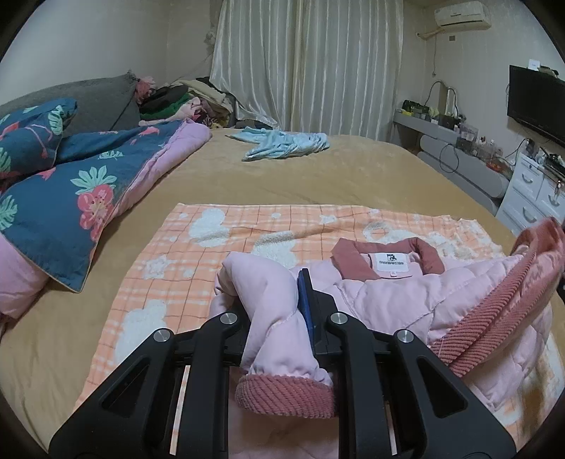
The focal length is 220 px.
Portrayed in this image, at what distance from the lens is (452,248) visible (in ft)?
1.43

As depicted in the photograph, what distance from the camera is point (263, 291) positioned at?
8.8 cm

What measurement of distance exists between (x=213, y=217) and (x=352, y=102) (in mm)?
2466

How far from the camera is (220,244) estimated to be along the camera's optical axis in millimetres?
440

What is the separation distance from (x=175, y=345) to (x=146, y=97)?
6.820 ft

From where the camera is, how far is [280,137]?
1.04 metres

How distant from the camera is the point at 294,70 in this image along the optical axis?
6.539ft

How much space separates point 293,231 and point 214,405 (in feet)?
1.44

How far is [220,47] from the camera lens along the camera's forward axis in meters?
1.76

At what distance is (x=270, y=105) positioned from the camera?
225.0 cm

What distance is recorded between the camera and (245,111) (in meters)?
2.24

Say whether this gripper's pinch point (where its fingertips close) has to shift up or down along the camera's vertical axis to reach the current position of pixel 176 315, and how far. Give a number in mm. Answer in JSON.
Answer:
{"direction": "down", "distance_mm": 109}

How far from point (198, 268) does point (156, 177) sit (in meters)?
0.46

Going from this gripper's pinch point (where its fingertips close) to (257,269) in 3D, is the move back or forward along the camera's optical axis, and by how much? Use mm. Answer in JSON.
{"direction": "back", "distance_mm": 32}

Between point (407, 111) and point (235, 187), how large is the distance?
106.70 inches

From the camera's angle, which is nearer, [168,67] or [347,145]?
[347,145]

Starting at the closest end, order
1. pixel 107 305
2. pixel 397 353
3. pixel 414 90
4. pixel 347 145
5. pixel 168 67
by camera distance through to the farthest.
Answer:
pixel 397 353 → pixel 107 305 → pixel 347 145 → pixel 168 67 → pixel 414 90

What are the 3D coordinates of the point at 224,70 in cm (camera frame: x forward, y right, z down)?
(193.2, -65.1, -173.4)

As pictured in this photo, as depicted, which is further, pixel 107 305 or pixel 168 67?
pixel 168 67

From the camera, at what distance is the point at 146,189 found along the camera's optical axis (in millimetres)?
603

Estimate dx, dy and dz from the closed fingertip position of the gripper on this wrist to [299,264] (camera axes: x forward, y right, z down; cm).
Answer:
(27.6, 3.4, 4.0)

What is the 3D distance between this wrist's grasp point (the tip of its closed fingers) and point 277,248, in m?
0.31

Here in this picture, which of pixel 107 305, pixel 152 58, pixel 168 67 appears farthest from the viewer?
pixel 168 67

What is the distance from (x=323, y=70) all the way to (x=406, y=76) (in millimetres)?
1180

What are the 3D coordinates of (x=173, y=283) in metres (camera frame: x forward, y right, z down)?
(0.348, -0.196, 0.106)

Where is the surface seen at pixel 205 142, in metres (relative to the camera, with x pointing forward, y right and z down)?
(1.127, -0.438, -0.470)
